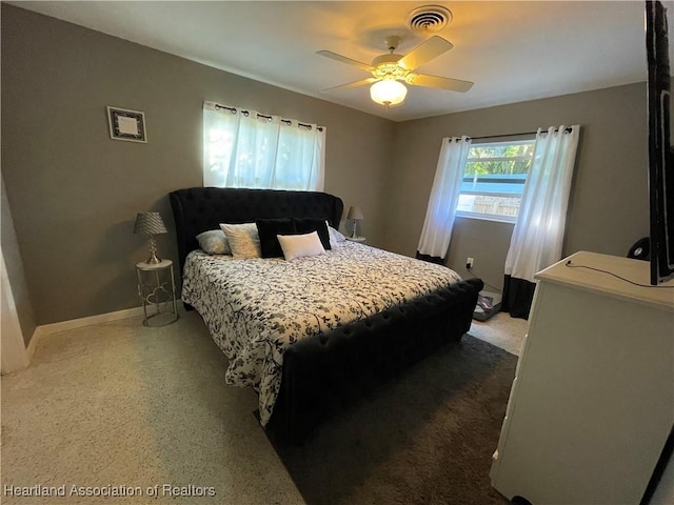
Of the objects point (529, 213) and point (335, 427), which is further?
point (529, 213)

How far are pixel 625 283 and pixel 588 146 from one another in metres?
2.67

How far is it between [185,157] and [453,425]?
3.20 metres

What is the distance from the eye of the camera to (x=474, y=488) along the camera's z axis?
1.36 meters

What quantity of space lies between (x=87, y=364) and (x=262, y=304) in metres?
1.53

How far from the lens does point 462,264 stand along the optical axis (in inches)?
158

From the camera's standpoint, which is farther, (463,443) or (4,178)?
(4,178)

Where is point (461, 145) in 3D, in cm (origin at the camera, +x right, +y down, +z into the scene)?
(168, -144, 380)

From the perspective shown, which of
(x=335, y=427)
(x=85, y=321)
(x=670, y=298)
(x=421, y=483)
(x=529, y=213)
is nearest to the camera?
(x=670, y=298)

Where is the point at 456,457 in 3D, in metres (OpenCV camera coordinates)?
(0.65, 1.11, 1.53)

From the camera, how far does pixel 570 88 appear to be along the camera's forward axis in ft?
9.34

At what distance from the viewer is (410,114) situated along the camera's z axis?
4.18 m

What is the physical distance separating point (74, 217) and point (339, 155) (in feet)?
9.90

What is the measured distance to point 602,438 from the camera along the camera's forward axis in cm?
104

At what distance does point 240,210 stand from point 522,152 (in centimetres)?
341

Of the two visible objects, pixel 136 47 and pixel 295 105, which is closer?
pixel 136 47

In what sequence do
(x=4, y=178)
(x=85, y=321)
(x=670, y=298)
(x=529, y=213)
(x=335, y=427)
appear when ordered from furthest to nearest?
(x=529, y=213)
(x=85, y=321)
(x=4, y=178)
(x=335, y=427)
(x=670, y=298)

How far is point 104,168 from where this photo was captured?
8.00 ft

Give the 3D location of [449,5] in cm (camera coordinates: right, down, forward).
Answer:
(67, -148, 169)

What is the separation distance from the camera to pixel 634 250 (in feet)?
8.29

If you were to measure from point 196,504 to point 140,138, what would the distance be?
9.07ft

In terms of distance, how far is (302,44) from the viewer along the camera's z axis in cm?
229

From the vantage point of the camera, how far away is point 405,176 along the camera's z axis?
4.59 m
